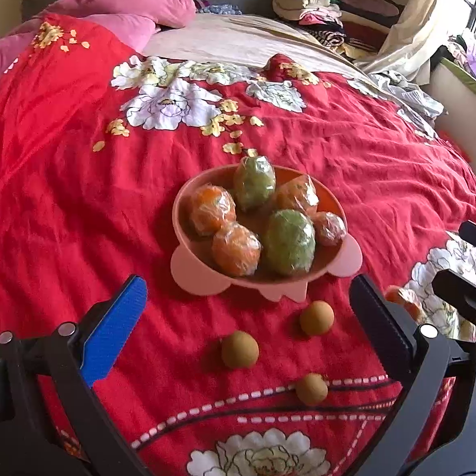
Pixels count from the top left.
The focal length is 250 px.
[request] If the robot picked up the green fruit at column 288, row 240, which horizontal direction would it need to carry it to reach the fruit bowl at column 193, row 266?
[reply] left
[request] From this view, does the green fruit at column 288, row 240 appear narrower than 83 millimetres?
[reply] Yes.
